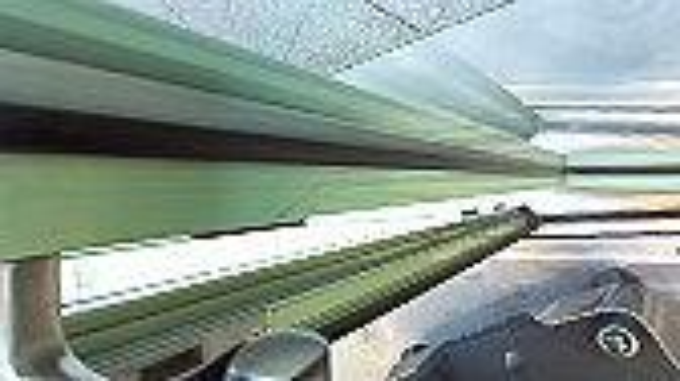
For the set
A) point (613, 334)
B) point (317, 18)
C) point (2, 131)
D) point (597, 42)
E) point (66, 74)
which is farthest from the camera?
point (317, 18)

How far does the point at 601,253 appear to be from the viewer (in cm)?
81.6

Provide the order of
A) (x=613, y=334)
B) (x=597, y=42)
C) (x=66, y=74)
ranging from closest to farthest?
(x=66, y=74) < (x=613, y=334) < (x=597, y=42)

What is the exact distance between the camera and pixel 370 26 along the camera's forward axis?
1.172m

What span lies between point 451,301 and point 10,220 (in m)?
1.058

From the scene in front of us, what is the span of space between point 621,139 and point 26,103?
1.032 metres

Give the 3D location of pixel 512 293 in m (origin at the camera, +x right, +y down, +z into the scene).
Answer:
(0.453, 0.268, 0.958)

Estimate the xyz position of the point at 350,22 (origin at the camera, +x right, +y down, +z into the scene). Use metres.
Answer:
(0.035, -0.557, 1.196)

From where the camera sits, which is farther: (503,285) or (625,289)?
(503,285)

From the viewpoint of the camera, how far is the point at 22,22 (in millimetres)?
157

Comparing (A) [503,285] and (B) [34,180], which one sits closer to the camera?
(B) [34,180]

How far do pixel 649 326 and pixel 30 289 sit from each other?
0.823 metres

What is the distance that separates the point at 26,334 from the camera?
0.543 feet

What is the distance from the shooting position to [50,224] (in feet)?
0.528

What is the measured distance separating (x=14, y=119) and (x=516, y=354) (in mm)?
806

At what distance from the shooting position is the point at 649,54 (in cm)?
80.1

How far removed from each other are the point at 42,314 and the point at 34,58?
0.116 meters

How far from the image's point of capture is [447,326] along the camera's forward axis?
105.0 cm

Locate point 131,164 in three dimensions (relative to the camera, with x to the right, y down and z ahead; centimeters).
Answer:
(-10.3, -1.4, 18.1)

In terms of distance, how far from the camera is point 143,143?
0.592ft

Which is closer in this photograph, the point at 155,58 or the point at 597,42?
the point at 155,58

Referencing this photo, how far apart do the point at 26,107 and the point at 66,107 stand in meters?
0.015

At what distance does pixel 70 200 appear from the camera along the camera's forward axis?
0.545ft
